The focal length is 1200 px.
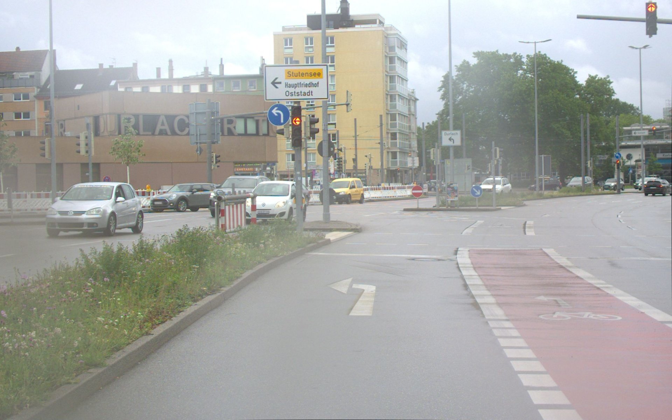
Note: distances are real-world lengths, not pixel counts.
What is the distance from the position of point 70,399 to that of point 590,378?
406 cm

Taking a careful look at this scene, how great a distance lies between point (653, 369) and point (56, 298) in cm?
597

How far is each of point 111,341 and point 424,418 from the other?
2901mm

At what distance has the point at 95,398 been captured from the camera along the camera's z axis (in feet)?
26.9

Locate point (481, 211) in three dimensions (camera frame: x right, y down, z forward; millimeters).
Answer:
(7228, 264, 58697)

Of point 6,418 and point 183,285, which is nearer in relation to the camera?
point 6,418

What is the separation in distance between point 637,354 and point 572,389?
6.22ft

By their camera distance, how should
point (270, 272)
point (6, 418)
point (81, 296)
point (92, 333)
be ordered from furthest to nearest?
point (270, 272) → point (81, 296) → point (92, 333) → point (6, 418)

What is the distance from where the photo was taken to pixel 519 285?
1744 cm

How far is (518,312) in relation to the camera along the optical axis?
13.7m

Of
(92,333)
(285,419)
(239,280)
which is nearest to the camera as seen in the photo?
(285,419)

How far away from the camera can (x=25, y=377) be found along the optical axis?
787 cm

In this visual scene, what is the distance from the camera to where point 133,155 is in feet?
232

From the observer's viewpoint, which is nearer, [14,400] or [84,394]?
[14,400]

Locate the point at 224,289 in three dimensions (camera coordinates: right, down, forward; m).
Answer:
(-1.35, 1.03, 14.81)

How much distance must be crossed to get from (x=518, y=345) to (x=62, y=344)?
14.0 ft

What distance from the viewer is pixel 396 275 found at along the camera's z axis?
18.6 m

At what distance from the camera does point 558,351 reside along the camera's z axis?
35.4 ft

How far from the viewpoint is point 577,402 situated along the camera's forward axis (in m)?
8.25

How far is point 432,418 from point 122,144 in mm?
72044

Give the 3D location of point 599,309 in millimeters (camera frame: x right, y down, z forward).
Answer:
(3146, 1225, 14206)

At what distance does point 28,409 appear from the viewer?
721 centimetres

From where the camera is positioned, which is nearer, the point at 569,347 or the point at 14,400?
the point at 14,400
